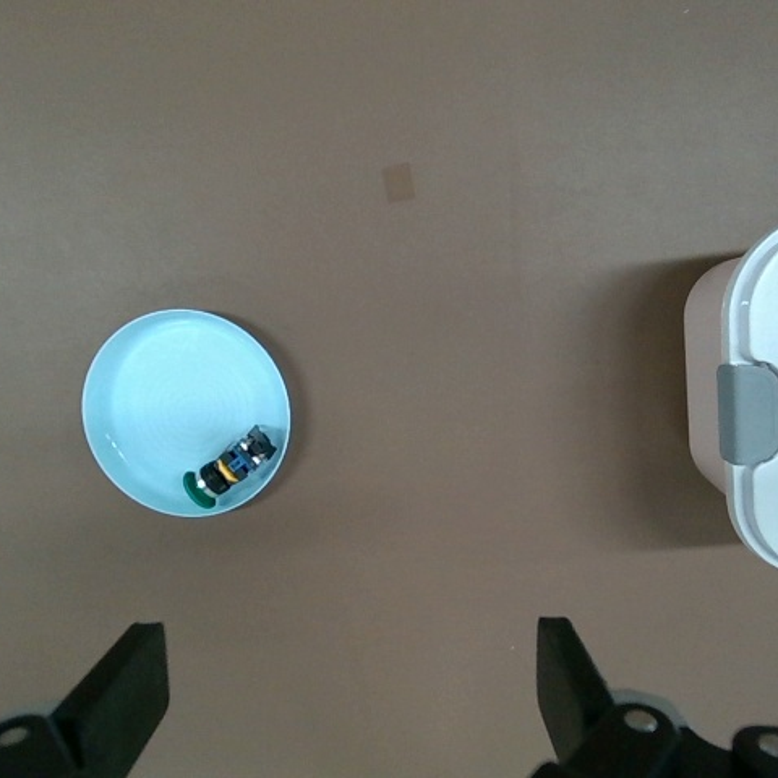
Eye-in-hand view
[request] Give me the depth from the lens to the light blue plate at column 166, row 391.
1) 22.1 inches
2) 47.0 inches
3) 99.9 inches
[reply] 1) 22.1 inches
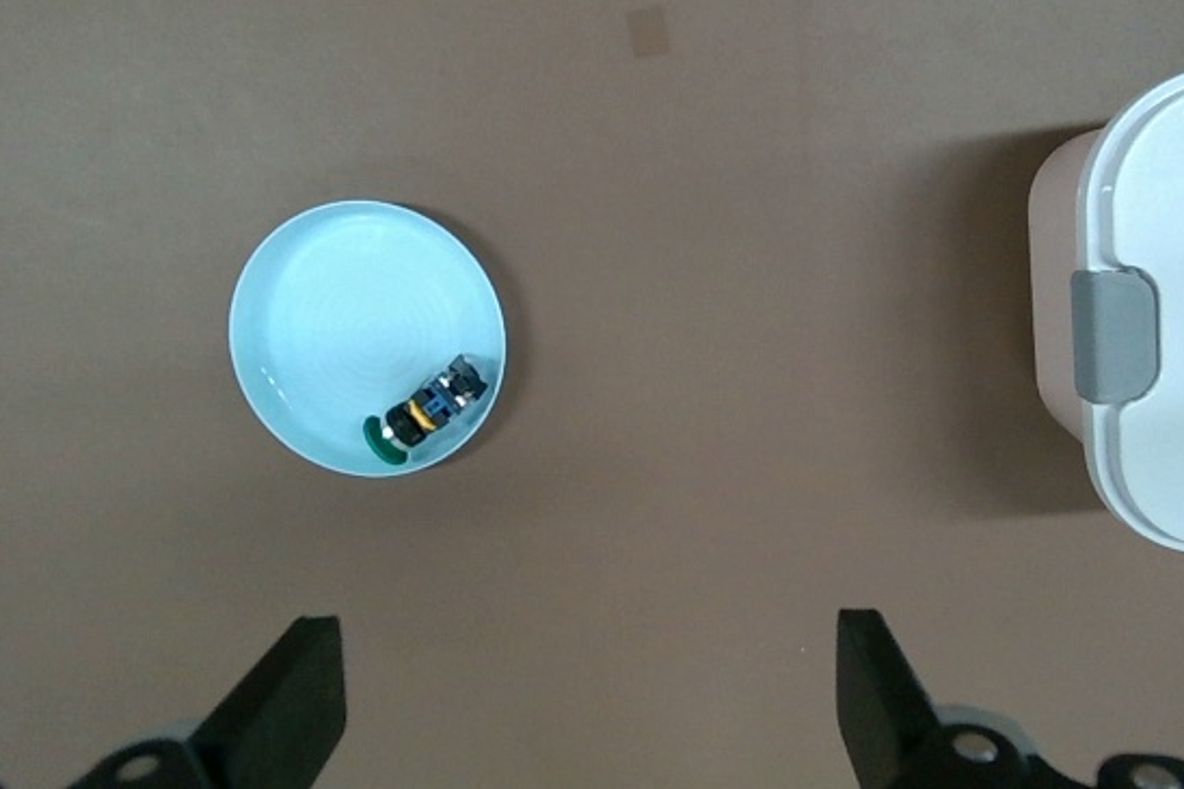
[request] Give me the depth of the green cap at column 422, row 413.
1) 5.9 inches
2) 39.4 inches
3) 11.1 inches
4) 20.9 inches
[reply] 4) 20.9 inches
